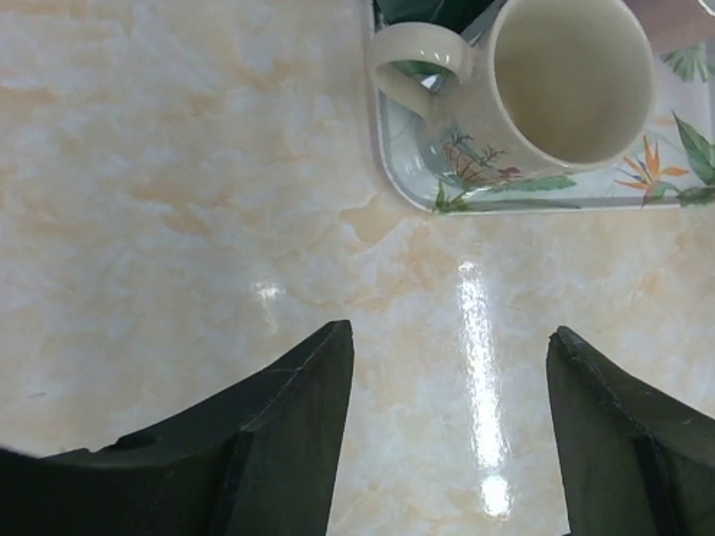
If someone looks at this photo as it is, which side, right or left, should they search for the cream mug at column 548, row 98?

right

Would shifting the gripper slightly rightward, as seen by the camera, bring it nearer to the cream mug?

yes

